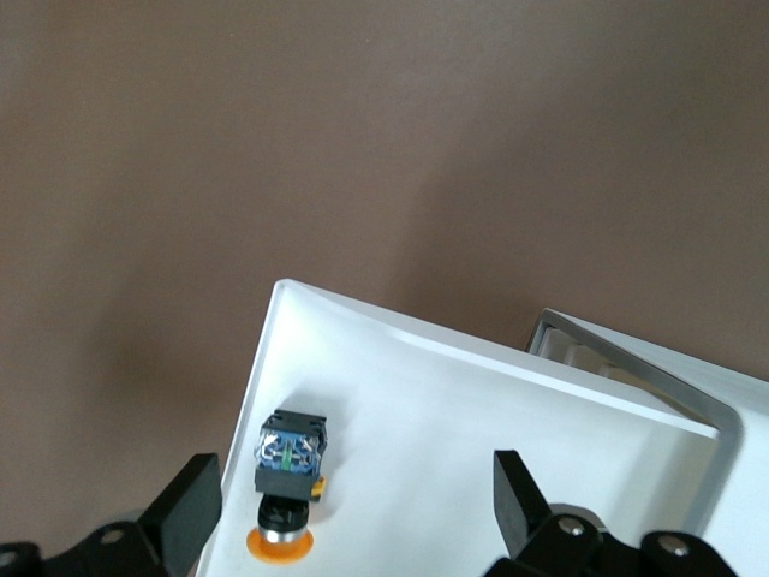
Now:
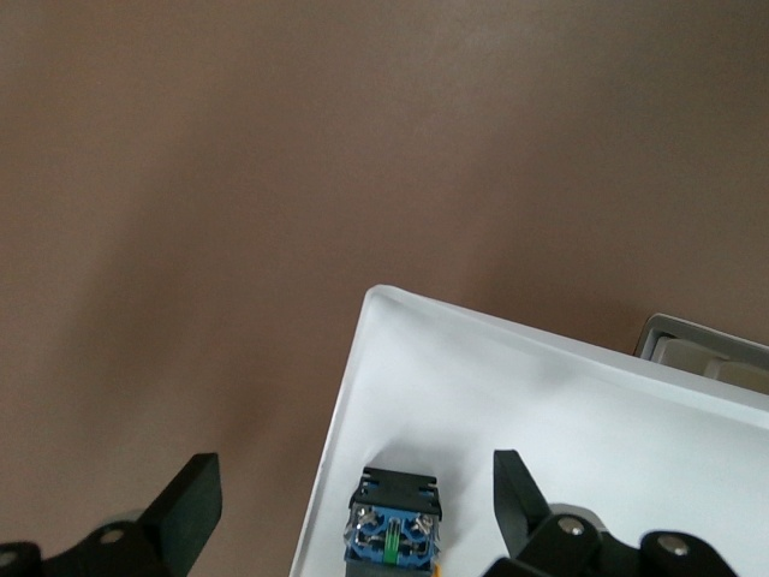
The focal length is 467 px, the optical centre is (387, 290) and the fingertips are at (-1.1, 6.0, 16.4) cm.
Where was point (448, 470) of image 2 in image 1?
[335, 412]
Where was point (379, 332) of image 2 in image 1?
[287, 316]
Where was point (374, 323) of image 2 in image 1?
[282, 310]
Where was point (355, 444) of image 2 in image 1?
[269, 392]
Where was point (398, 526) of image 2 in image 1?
[291, 444]
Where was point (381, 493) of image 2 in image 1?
[282, 424]
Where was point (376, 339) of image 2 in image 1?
[284, 322]
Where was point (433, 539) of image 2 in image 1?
[314, 453]
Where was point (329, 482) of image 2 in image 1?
[251, 420]
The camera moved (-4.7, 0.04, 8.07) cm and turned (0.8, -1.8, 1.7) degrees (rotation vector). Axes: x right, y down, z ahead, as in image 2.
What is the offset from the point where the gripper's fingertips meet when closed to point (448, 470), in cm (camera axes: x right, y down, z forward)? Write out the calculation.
Match in image 1: (335, 412)
Lens distortion: small
With the camera's turn undone = (335, 412) rotated by (-0.8, 1.8, -1.7) degrees = (353, 420)
Parallax in x = 353 - 448 = -95 px
Pixels from centre = 353 - 387 = -34 px
Depth = (focal length * move right - pixels from centre * move ahead) / parallax = (467 * (-4.7) - (-34) * 8.07) / (-95) = (-2194.9 - (-274.38)) / (-95) = -1920.52 / (-95) = 20.2 cm
Right of the camera = (x - centre x) * depth / focal length = (448 - 387) * 20.2 / 467 = 2.6 cm
Down from the camera = (y - centre y) * depth / focal length = (470 - 290) * 20.2 / 467 = 7.8 cm
Offset = (right, down, depth) - fingertips = (2.6, 7.8, 20.2) - (-1.1, 6.0, 16.4) = (3.7, 1.8, 3.8) cm
Between the fingers? no
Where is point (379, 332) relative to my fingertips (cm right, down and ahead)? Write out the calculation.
Match in image 1: (287, 316)
Lens distortion: small
With the camera's turn undone = (287, 316) rotated by (-0.8, 1.8, -1.7) degrees = (303, 325)
Parallax in x = 303 - 379 = -76 px
Pixels from centre = 303 - 387 = -84 px
Depth = (focal length * move right - pixels from centre * move ahead) / parallax = (467 * (-4.7) - (-84) * 8.07) / (-76) = (-2194.9 - (-677.88)) / (-76) = -1517.02 / (-76) = 20.0 cm
Right of the camera = (x - centre x) * depth / focal length = (379 - 387) * 20.0 / 467 = -0.3 cm
Down from the camera = (y - centre y) * depth / focal length = (332 - 290) * 20.0 / 467 = 1.8 cm
Offset = (right, down, depth) - fingertips = (-0.3, 1.8, 20.0) - (-1.1, 6.0, 16.4) = (0.8, -4.2, 3.6) cm
Between the fingers? no
